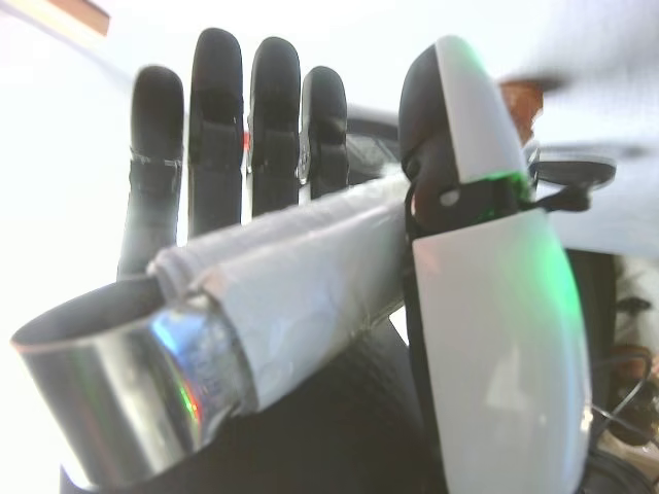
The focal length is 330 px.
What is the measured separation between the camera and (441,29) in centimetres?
15.9

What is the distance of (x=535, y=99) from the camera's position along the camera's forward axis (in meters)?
0.179
